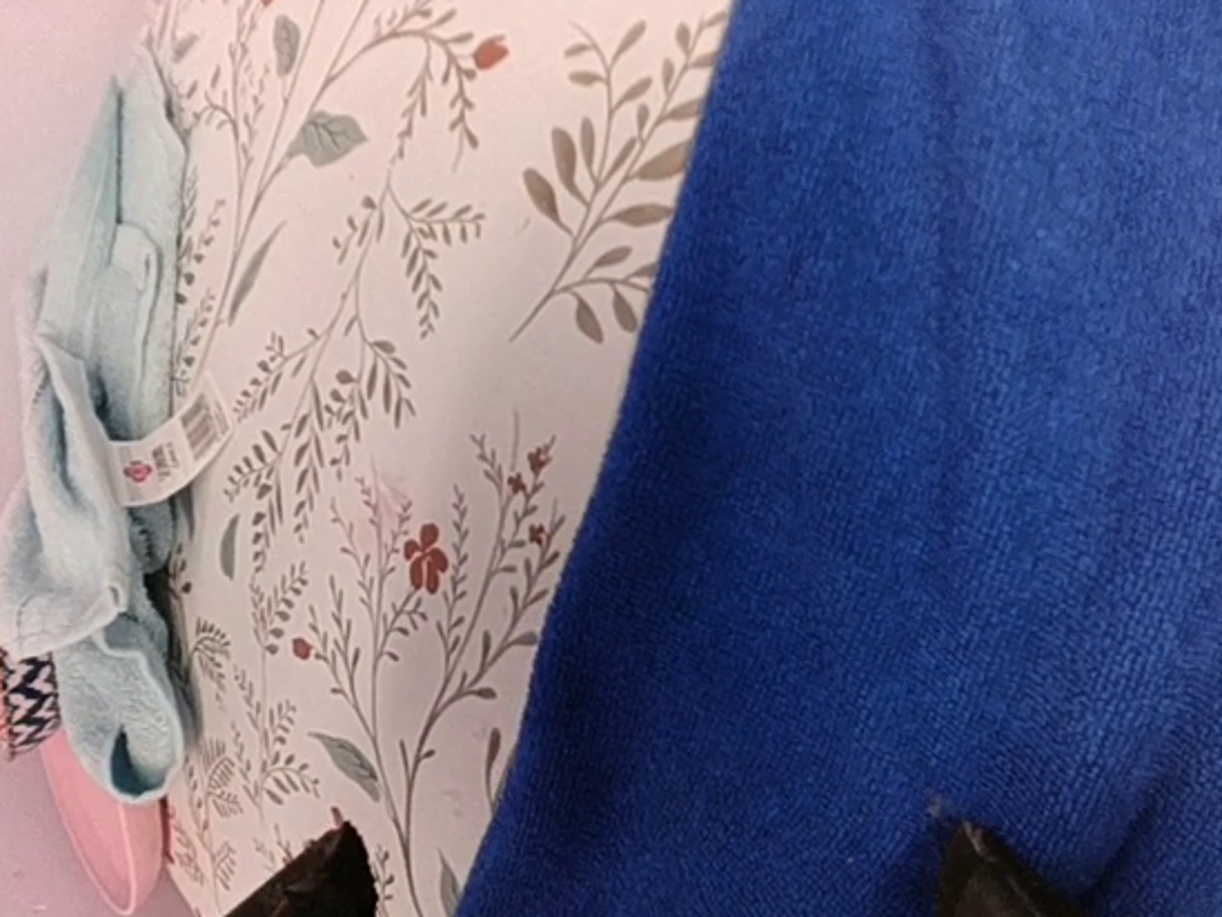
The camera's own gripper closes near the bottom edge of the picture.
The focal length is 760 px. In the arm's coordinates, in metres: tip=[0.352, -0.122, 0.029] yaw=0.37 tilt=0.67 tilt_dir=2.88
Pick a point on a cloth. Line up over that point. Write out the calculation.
Cloth: pixel (74, 555)
Going straight down, the gripper lands at: (716, 829)
Gap right in the picture ≈ -0.211 m
Gap up in the picture ≈ 0.027 m
Picture right, in the arm's axes = (cos(yaw), sin(yaw)) = (cos(0.37), sin(0.37)) = (0.932, 0.362)
Picture up, in the arm's axes = (-sin(yaw), cos(yaw)) = (-0.362, 0.932)
Move = gap right * picture right + gap up * picture up = -0.211 * (0.932, 0.362) + 0.027 * (-0.362, 0.932) = (-0.206, -0.051) m
New position = tip + move = (0.352, -0.122) + (-0.206, -0.051) = (0.146, -0.173) m
Length of the move = sqrt((-0.206)^2 + (-0.051)^2) = 0.212 m
Already lined up (within 0.02 m)? 0.212 >= 0.02, so no
